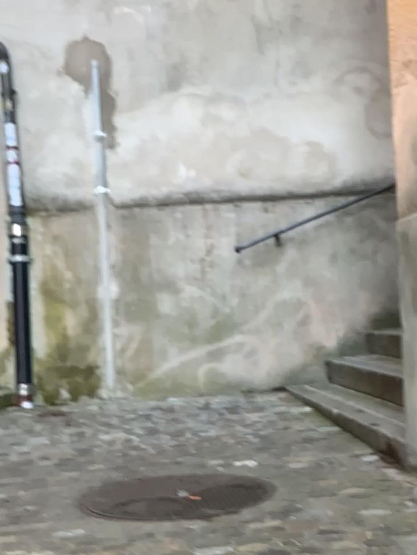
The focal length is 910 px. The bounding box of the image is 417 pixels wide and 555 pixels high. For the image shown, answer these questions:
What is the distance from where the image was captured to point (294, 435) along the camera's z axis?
414 cm

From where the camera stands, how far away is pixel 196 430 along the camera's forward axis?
4.44 meters

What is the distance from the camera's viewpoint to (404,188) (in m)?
3.29

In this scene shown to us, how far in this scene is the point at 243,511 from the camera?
2922 mm

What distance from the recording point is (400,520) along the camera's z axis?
271 cm

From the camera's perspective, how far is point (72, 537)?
109 inches

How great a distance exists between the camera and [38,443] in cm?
441
